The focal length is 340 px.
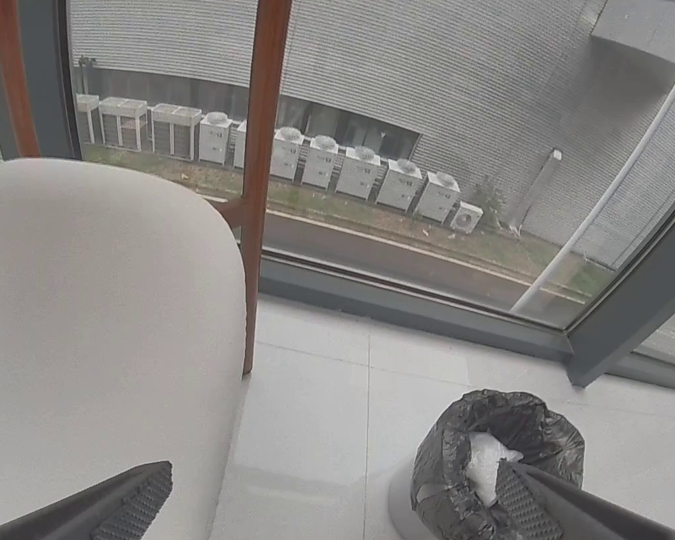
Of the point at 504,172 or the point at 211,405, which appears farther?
the point at 504,172

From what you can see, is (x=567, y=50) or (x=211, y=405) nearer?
(x=211, y=405)

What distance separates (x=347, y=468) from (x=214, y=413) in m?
0.497

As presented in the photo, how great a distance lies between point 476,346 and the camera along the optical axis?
887mm

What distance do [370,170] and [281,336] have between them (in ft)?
1.327

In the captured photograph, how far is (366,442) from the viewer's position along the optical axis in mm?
614

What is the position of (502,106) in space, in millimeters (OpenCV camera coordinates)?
(311, -312, 589)

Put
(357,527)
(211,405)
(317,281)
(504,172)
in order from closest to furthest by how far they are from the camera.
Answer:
(211,405)
(357,527)
(504,172)
(317,281)

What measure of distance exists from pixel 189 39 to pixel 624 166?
3.015 ft

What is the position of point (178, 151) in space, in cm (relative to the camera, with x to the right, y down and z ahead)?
(-34.4, -26.4, 69.4)

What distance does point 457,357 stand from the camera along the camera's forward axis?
83.8 centimetres

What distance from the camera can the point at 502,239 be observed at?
0.795 meters

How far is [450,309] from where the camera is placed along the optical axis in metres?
0.892

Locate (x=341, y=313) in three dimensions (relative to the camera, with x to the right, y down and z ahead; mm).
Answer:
(10, 106, 840)

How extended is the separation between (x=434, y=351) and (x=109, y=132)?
92.5 centimetres

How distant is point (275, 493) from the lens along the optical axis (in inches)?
19.72

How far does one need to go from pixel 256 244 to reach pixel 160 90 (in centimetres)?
45.2

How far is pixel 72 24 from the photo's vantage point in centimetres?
48.7

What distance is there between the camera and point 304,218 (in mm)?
804

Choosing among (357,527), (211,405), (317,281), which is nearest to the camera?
(211,405)

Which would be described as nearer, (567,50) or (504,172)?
(567,50)

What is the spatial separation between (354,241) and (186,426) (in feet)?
2.336

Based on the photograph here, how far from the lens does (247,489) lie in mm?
492
